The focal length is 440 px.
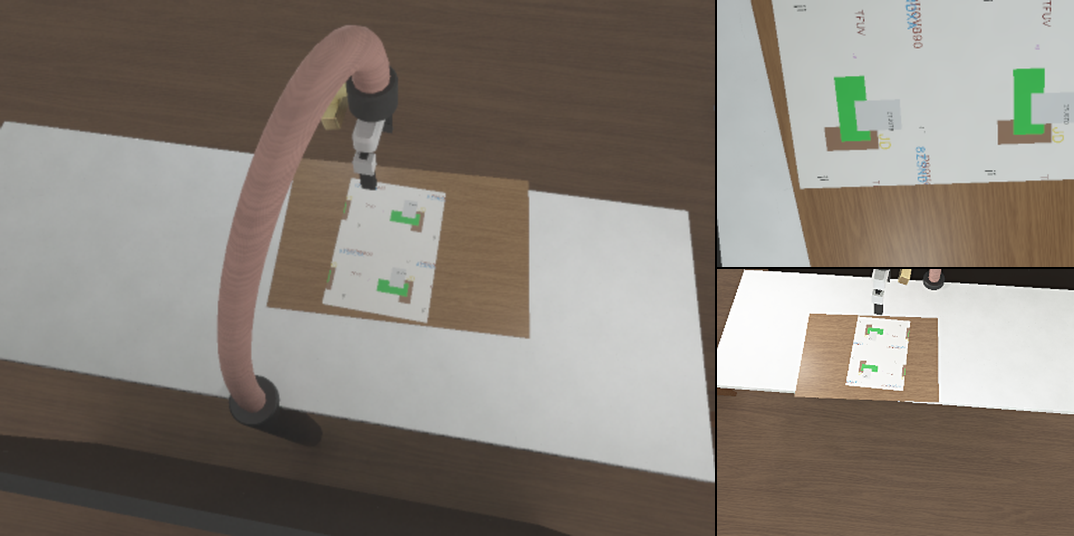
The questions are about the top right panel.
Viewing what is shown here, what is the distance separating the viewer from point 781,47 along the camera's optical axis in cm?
39.4

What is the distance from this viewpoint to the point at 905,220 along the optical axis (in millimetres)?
439

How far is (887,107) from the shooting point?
0.401 meters

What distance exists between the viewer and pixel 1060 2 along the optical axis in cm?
35.0

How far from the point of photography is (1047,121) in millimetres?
386

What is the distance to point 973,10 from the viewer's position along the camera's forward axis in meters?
0.362

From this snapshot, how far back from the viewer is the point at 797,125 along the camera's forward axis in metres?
0.418

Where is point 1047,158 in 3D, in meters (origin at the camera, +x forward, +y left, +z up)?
(0.398, -0.143, -0.023)

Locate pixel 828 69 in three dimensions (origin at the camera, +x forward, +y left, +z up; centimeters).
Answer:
(39.5, 5.9, 5.8)

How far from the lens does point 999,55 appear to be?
0.371 m

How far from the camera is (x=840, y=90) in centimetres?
40.1
